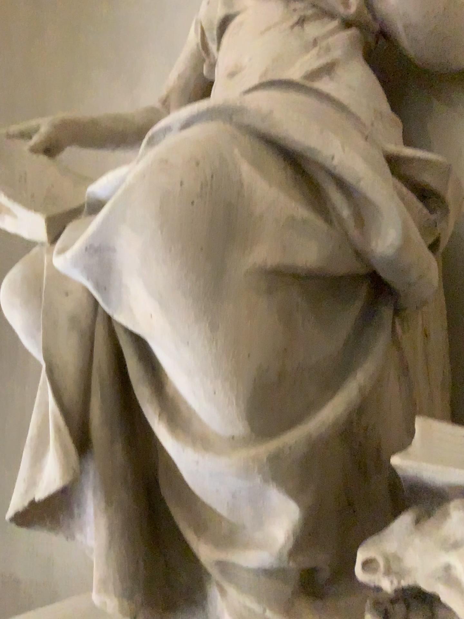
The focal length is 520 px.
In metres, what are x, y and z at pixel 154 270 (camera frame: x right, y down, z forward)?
(-0.14, -0.06, 0.90)

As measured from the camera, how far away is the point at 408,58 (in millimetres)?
2082

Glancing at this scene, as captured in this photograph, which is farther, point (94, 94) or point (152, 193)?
point (94, 94)

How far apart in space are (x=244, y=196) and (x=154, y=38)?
2.54m

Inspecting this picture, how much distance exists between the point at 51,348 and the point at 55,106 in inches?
84.6

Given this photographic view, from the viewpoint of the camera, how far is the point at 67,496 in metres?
1.23

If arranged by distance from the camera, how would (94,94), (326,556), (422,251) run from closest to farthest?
1. (326,556)
2. (422,251)
3. (94,94)

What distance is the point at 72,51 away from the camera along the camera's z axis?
9.69 feet

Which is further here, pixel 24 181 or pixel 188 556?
pixel 24 181

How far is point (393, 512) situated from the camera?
107 cm

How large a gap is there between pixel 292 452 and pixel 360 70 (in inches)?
48.1

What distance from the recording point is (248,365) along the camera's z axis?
0.93 meters

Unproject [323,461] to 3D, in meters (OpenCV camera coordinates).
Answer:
(0.19, 0.31, 1.06)

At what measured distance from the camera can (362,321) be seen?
3.89 ft

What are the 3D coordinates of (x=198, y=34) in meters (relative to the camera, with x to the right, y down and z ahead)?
(-0.14, -1.11, 2.10)

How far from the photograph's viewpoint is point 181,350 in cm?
93

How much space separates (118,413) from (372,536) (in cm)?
59

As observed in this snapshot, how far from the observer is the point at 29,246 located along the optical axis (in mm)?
1420

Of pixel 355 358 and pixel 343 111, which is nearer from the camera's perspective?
pixel 355 358

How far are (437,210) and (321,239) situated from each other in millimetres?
497

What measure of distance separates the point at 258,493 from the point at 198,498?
185 mm

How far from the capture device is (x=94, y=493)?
1.11m

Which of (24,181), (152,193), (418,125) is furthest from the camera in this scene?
(418,125)
